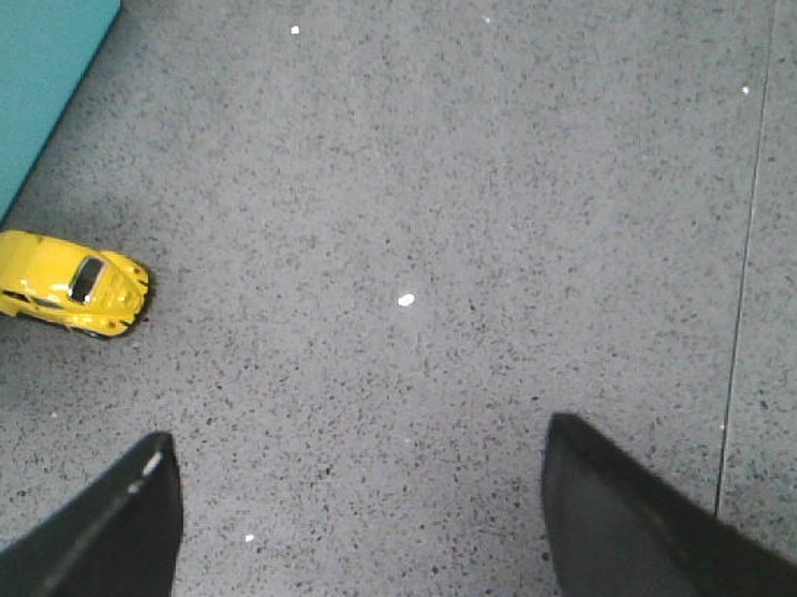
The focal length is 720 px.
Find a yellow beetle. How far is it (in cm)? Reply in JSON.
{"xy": [57, 281], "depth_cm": 38.2}
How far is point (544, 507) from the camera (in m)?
0.115
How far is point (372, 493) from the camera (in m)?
0.334
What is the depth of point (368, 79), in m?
0.445
